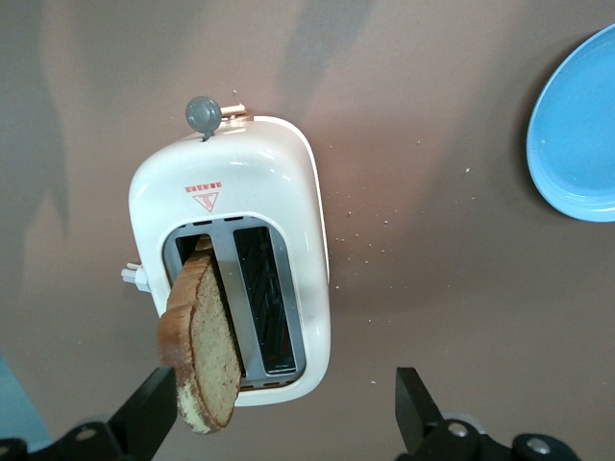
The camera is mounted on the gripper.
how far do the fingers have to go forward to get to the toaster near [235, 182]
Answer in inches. Approximately 3.3 inches
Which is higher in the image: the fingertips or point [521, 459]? The fingertips
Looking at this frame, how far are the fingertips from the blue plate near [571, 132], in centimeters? Approximately 39.5 centimeters
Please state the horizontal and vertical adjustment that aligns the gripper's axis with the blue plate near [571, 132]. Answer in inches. 11.1 inches right, then 5.9 inches up
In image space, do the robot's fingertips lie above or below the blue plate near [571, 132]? Below
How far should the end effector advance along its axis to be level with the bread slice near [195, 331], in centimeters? Approximately 5.8 centimeters
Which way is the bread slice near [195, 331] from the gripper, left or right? Left
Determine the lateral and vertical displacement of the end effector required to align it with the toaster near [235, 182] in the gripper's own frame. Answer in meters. 0.038 meters left, then 0.088 meters up
